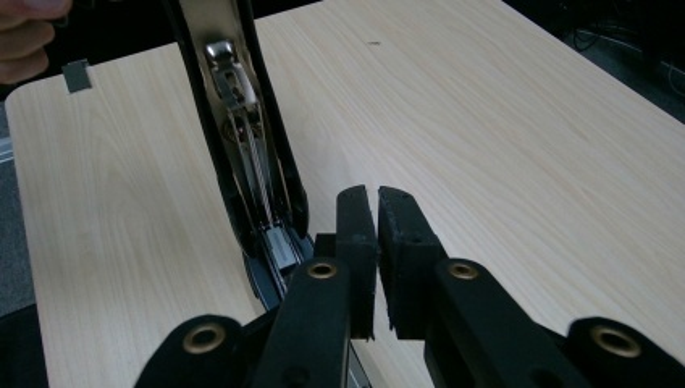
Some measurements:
1. The surface at (420,317) and the surface at (126,109): which is further from the camera?
surface at (126,109)
2. Please estimate how far the surface at (451,328) lies from the surface at (437,186). Answer in inches. Digits only.
10.3
3. Q: distance between the surface at (310,52) and the surface at (126,109), in inches? Digits only.
8.1
4. What depth would a depth sensor at the camera report for the surface at (554,181), in inches? Digits only.
12.8
5. Say the depth of the surface at (437,186). Answer in inches. Digits only.
12.4
6. What's the distance from my viewpoint to the surface at (131,122), in inches? Digits only.
13.3
7. Does the surface at (310,52) lie farther from the camera than the surface at (451,328)? Write 1 for yes and 0 for no.
1
